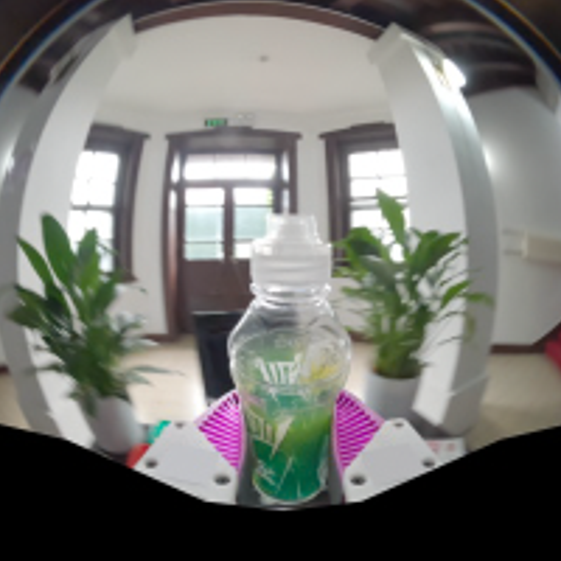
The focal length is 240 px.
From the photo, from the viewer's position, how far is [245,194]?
11.270 ft

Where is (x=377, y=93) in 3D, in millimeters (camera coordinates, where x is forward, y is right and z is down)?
(2154, 1173, -2317)

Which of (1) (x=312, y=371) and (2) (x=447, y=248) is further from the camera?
(2) (x=447, y=248)

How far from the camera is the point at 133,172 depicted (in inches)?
105.39

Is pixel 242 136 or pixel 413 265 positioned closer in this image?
pixel 413 265

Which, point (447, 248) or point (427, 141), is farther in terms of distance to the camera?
point (427, 141)

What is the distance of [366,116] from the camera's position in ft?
8.946

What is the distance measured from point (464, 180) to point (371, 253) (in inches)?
33.61

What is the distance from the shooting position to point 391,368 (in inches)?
20.25

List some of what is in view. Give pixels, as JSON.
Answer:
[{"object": "clear bottle", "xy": [290, 368]}]

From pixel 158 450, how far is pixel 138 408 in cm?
196.8

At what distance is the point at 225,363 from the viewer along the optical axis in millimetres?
891

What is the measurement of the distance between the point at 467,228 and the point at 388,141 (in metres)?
2.538

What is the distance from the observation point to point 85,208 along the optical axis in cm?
237.3

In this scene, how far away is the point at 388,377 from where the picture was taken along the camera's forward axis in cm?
51.9

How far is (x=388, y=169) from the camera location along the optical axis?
2771 millimetres

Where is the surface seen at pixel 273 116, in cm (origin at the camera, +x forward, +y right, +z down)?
(295.7, -11.1, -237.2)

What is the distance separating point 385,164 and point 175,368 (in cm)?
353.4
